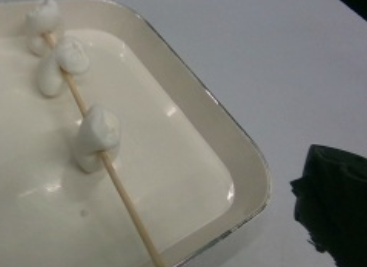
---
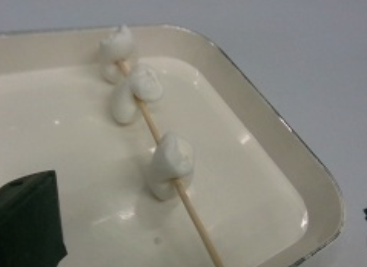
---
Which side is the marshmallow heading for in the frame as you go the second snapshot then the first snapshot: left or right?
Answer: left
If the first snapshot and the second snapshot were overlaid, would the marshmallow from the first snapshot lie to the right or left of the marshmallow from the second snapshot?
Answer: left
